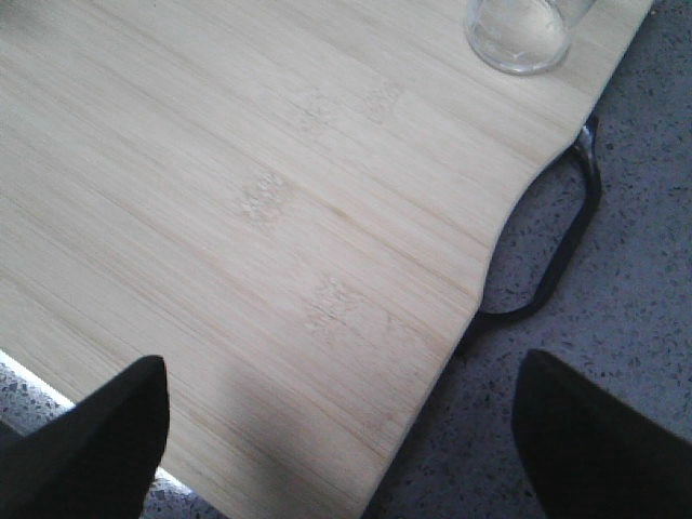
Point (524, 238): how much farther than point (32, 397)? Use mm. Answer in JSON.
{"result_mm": 35}

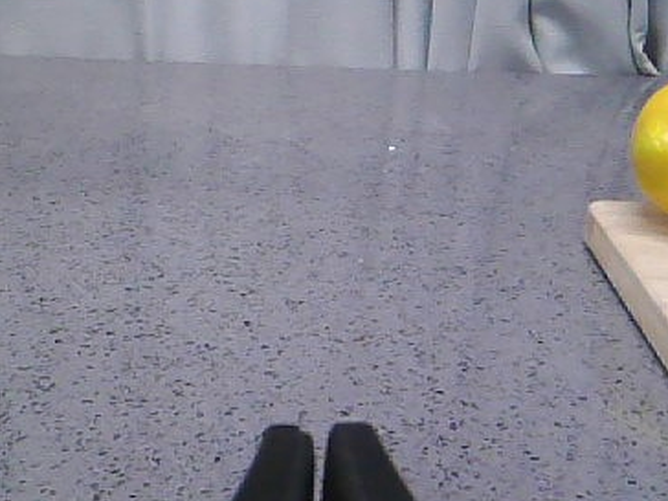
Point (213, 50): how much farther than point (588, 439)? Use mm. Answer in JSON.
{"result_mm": 435}

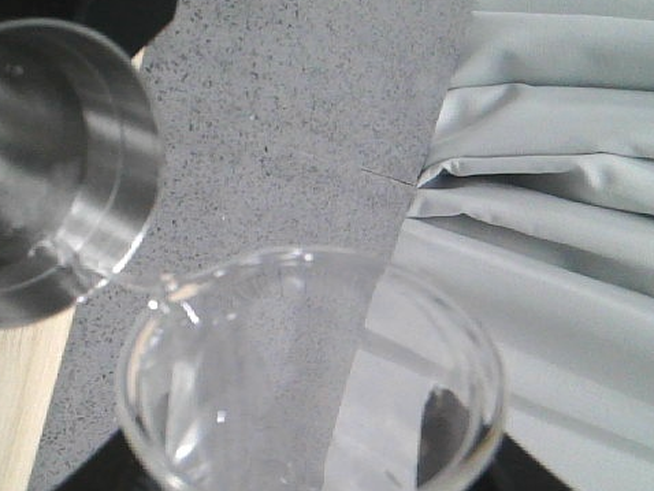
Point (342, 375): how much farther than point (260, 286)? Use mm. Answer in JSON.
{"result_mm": 22}

